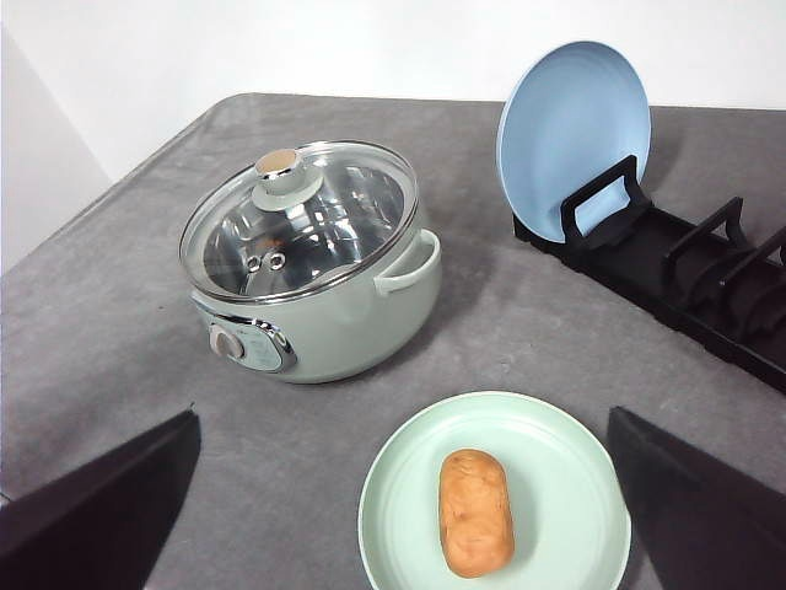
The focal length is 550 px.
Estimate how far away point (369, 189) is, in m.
0.591
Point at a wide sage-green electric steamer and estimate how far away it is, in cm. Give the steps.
Location: (321, 295)
Endpoints: (196, 307), (421, 222)
Size in pixels = √((421 - 196)² + (307 - 222)²) = 241 px
Physical size ≈ 22.0 cm
Distance from the camera = focal length × physical size / size in pixels = 550 × 22.0 / 241 = 50.2 cm
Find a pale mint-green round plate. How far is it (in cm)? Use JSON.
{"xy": [405, 484], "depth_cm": 45.8}
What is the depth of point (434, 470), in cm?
46.3
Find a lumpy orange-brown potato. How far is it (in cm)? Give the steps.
Location: (477, 511)
Endpoints: (439, 515), (510, 510)
Size in pixels = √((510 - 439)² + (515 - 510)²) = 71 px
Physical size ≈ 5.0 cm
Distance from the camera = focal length × physical size / size in pixels = 550 × 5.0 / 71 = 38.7 cm
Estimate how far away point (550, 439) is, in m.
0.459
